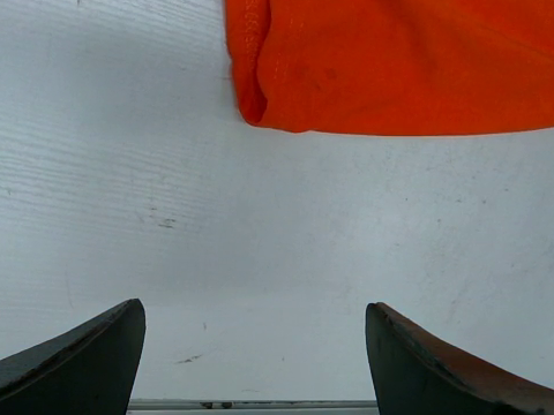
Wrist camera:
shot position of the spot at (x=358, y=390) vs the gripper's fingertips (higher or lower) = lower
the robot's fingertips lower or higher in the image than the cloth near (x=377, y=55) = lower
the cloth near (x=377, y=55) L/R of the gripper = right
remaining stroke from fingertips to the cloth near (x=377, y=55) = 17 centimetres
